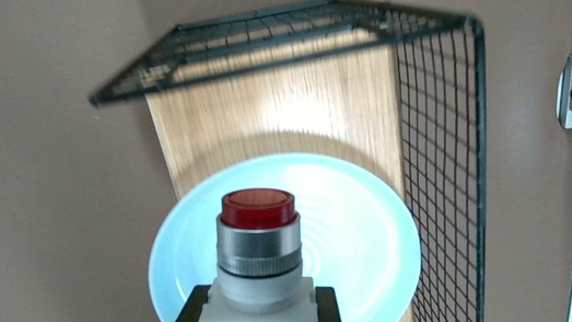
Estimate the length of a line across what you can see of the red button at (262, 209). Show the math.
Real size ≈ 2.2 cm
Edges: (222, 209), (294, 209)
Size in the image = 294 - 222 = 72 px
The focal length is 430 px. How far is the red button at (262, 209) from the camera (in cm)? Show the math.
Distance = focal length × real size / size in the image = 430 × 2.2 / 72 = 13.1 cm
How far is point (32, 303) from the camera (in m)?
0.479
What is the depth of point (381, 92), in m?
0.267
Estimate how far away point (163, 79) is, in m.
0.223
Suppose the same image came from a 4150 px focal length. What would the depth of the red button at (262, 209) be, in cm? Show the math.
Distance = focal length × real size / size in the image = 4150 × 2.2 / 72 = 126.8 cm
